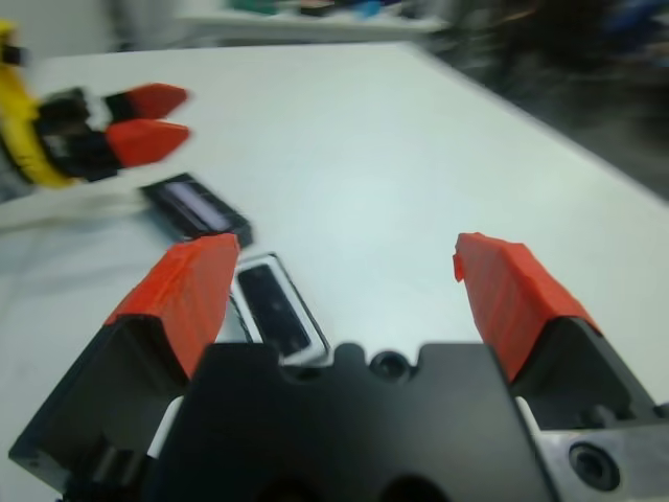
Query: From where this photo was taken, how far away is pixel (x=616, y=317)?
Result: Approximately 31.6 cm
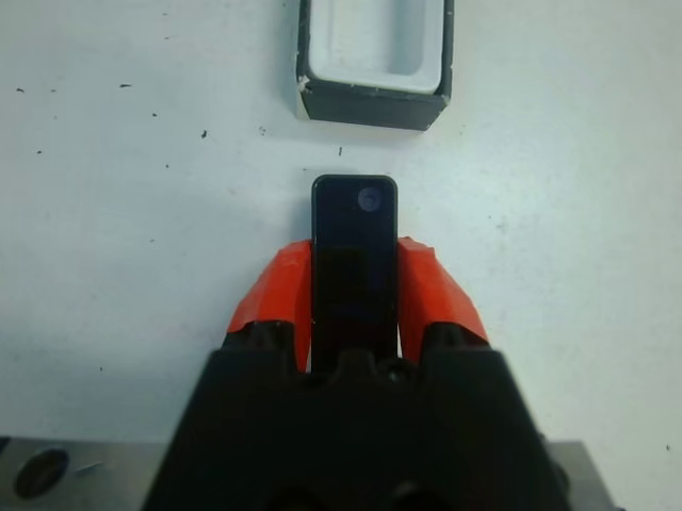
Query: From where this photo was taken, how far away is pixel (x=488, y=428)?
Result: Approximately 4.9 cm
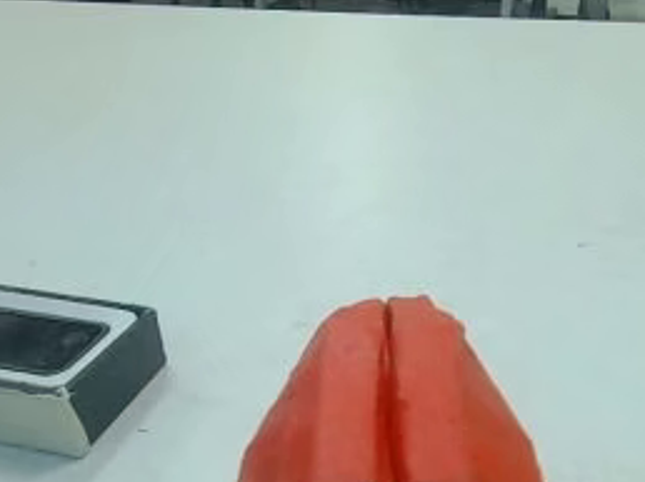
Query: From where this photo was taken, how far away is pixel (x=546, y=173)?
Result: Approximately 39.2 cm
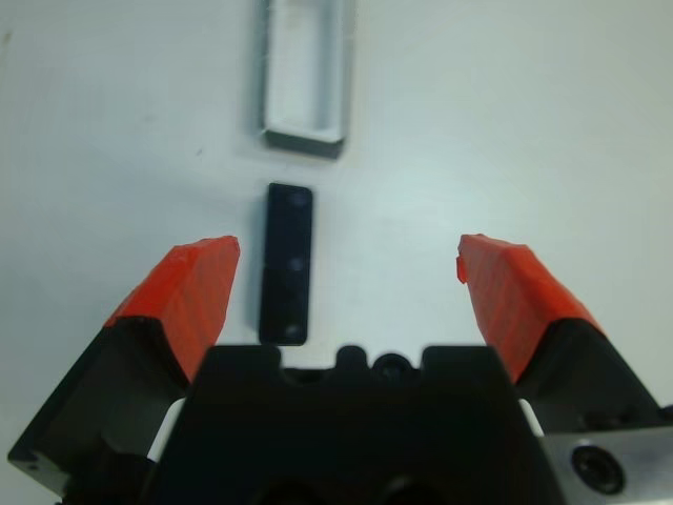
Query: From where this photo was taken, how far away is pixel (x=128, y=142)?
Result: Approximately 16.8 cm
